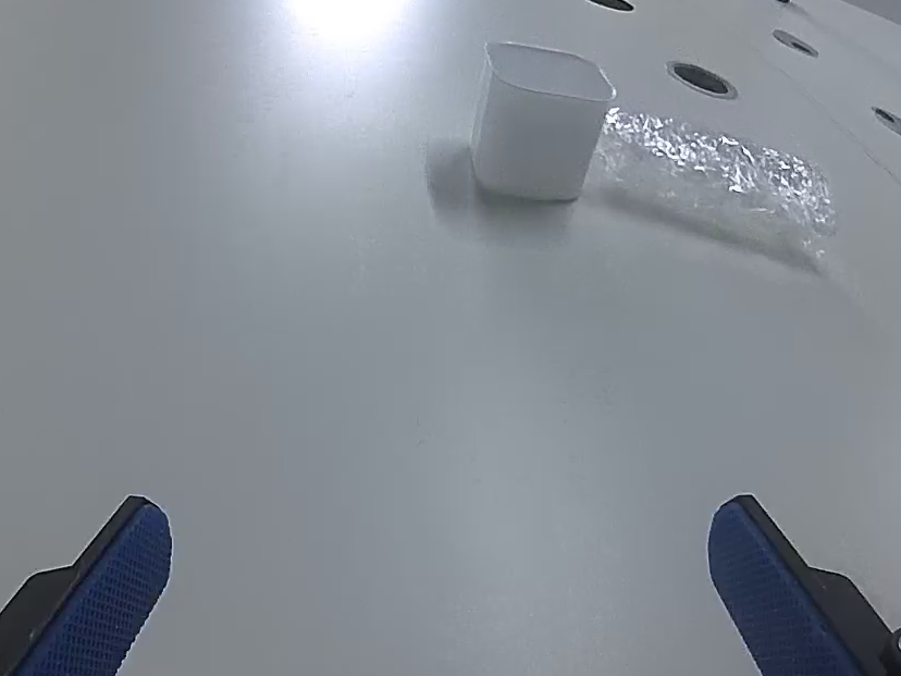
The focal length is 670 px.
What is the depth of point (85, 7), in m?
0.44
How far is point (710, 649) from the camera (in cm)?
17.1
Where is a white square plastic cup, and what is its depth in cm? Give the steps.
Location: (540, 110)
Edges: (477, 114), (599, 133)
Size in the image = √((599 - 477)² + (133 - 114)²) = 123 px
Real size ≈ 5.8 cm
Distance from the camera = focal length · real size / size in the image = 670 · 5.8 / 123 = 31.6 cm
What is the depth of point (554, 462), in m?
0.21
